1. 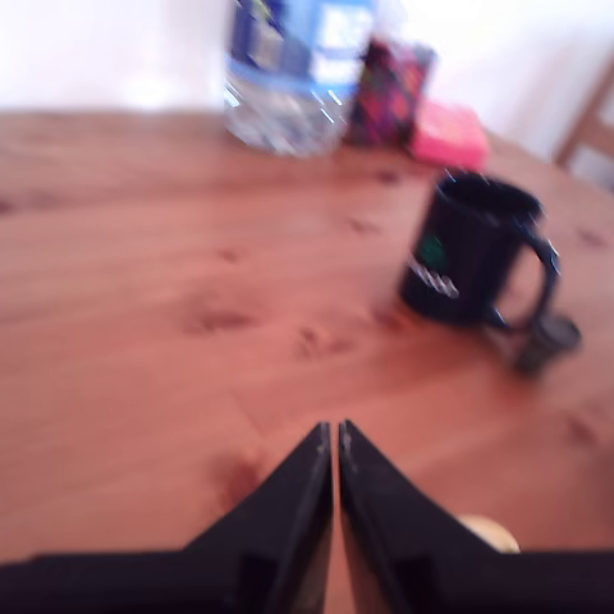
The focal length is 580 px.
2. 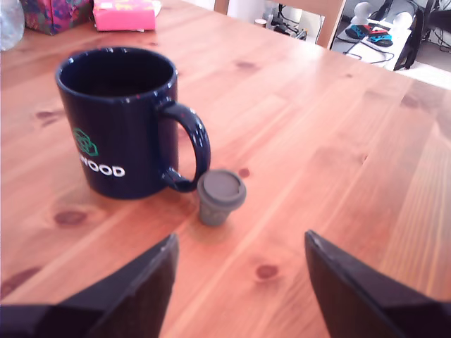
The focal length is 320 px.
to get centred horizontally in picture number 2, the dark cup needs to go right.
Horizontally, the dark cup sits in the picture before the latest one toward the right.
